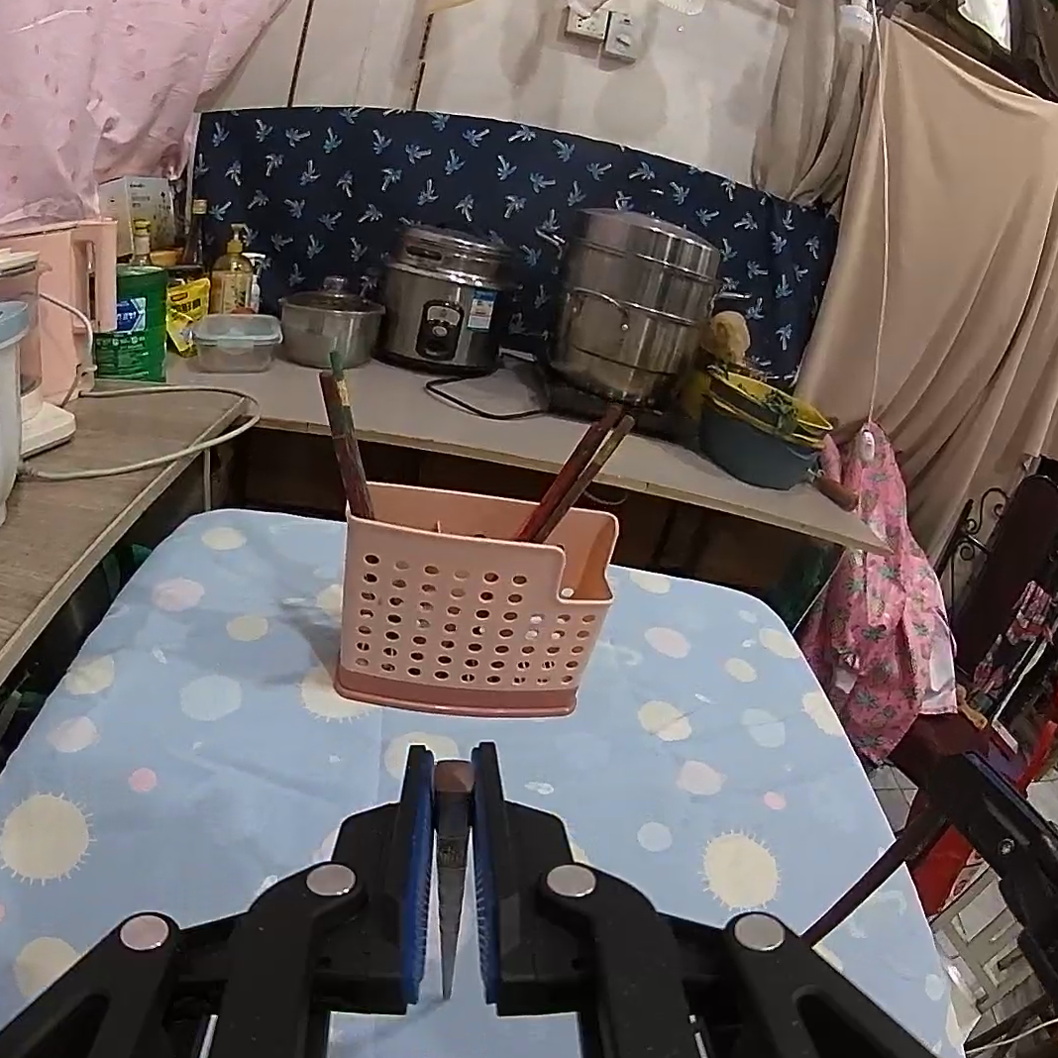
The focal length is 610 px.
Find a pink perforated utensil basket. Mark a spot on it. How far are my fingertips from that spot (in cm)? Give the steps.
Where the fingertips would meet: at (450, 761), depth ≈ 13.1 cm
Pink perforated utensil basket: at (463, 619), depth ≈ 40.1 cm
Forward = object depth - fingertip depth = 40.1 - 13.1 = 27.0 cm
Right of the fingertips ≈ 0.8 cm
Down from the fingertips ≈ -2.4 cm
Straight-line distance = √(forward² + right² + down²) = √(27.0² + 0.8² + (-2.4)²) = 27.1 cm
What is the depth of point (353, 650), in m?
0.422
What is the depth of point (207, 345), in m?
0.858
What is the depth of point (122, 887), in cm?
28.3
